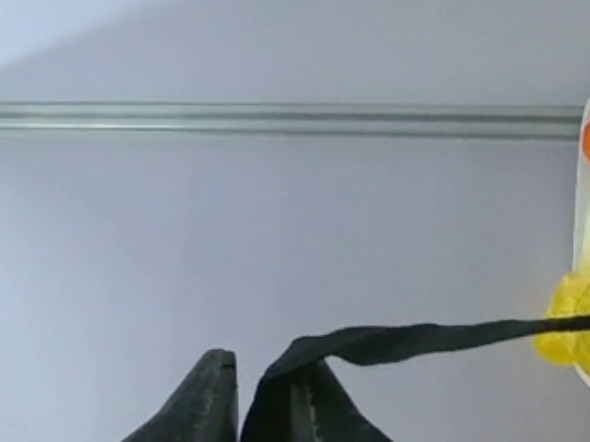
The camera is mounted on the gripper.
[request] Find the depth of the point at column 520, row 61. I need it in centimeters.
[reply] Depth: 76.1 centimeters.
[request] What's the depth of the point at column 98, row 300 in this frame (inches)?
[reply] Roughly 37.6 inches.
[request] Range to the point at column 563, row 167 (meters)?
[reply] About 0.893 meters.
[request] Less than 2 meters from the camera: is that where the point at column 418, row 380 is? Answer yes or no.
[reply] yes
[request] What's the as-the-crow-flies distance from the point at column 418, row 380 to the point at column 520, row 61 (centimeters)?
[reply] Roughly 35.4 centimeters.
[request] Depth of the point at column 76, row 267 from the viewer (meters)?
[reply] Roughly 0.967 meters from the viewpoint.
